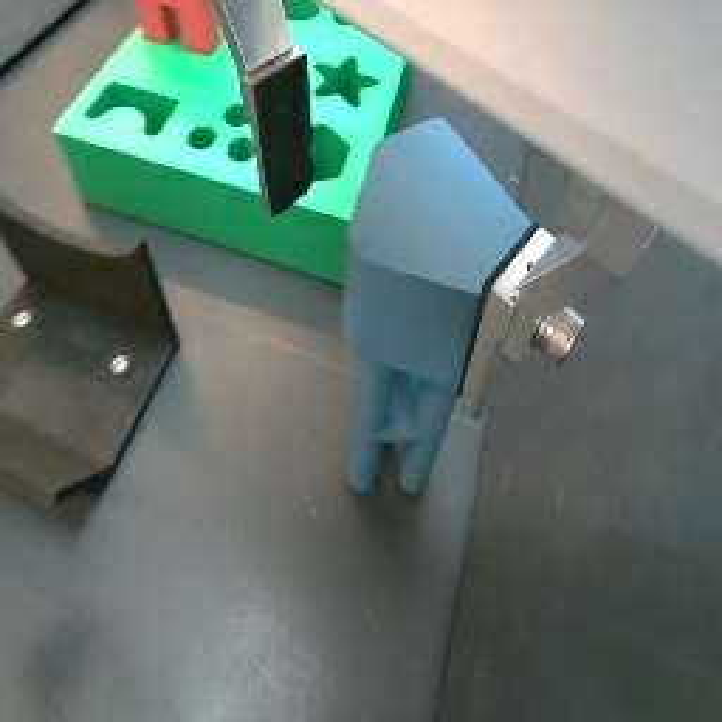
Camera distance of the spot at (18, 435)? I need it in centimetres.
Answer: The spot at (18, 435) sits 25.0 cm from the camera.
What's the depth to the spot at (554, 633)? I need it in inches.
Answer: Seen from the camera, the spot at (554, 633) lies at a depth of 7.5 in.
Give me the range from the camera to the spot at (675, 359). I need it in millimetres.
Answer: The spot at (675, 359) is at a depth of 210 mm.
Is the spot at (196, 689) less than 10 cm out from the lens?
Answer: No
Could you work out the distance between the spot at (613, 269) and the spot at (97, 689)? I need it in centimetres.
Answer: The direct distance between the spot at (613, 269) and the spot at (97, 689) works out to 25.5 cm.
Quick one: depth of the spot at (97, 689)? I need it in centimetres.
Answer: The spot at (97, 689) is at a depth of 21.3 cm.
